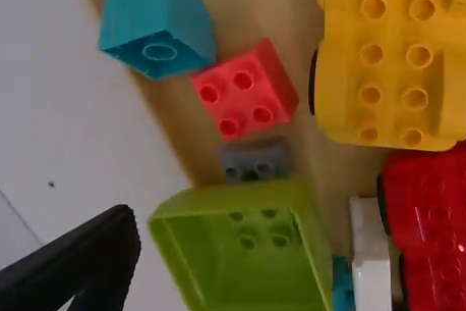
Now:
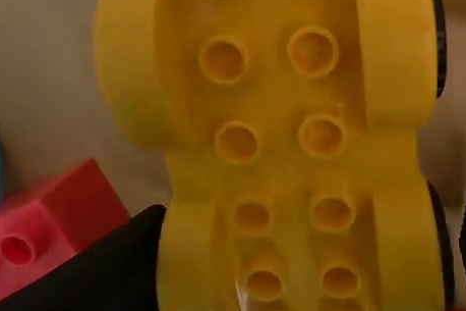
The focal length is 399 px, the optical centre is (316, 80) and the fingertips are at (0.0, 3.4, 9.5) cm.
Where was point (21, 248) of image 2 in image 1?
[245, 80]
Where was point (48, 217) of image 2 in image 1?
[258, 64]
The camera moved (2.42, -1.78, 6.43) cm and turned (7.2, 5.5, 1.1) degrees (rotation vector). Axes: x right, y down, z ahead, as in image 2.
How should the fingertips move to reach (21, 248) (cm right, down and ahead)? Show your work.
In image 1: (245, 80)
Lens distortion: small
Corrected for the turn = (245, 80) rotated by (-7.2, -5.5, -1.1) degrees = (204, 133)
Parallax in x = 204 - 21 = 183 px
Pixels from centre = 204 - 316 = -112 px
Depth = (focal length * move right - pixels from centre * move ahead) / parallax = (399 * 2.42 - (-112) * 6.43) / 183 = (965.58 - (-720.16)) / 183 = 1685.74 / 183 = 9.2 cm
Right of the camera = (x - centre x) * depth / focal length = (21 - 316) * 9.2 / 399 = -6.8 cm
Down from the camera = (y - centre y) * depth / focal length = (248 - 80) * 9.2 / 399 = 3.9 cm
Offset = (right, down, depth) - fingertips = (-6.8, 3.9, 9.2) - (0.0, 3.4, 9.5) = (-6.8, 0.5, -0.3) cm
Between the fingers? no
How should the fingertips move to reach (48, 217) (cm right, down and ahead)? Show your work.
In image 1: (258, 64)
Lens distortion: small
Corrected for the turn = (258, 64) rotated by (-7.2, -5.5, -1.1) degrees = (218, 116)
Parallax in x = 218 - 48 = 170 px
Pixels from centre = 218 - 316 = -98 px
Depth = (focal length * move right - pixels from centre * move ahead) / parallax = (399 * 2.42 - (-98) * 6.43) / 170 = (965.58 - (-630.14)) / 170 = 1595.72 / 170 = 9.4 cm
Right of the camera = (x - centre x) * depth / focal length = (48 - 316) * 9.4 / 399 = -6.3 cm
Down from the camera = (y - centre y) * depth / focal length = (217 - 80) * 9.4 / 399 = 3.2 cm
Offset = (right, down, depth) - fingertips = (-6.3, 3.2, 9.4) - (0.0, 3.4, 9.5) = (-6.3, -0.2, -0.1) cm
Between the fingers? no
